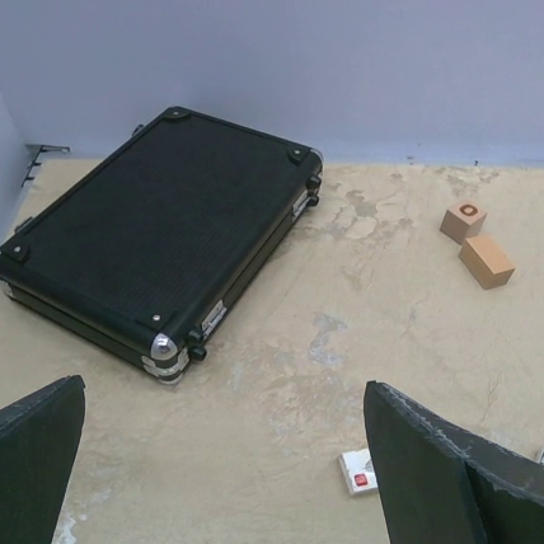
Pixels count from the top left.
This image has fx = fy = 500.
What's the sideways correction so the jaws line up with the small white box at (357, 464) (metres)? right 0.088
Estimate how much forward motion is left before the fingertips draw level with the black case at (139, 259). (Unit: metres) 0.243
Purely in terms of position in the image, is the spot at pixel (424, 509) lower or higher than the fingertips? lower
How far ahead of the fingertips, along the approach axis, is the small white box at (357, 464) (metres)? 0.078
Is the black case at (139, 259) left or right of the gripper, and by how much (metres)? left 0.088
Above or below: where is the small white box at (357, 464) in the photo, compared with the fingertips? below
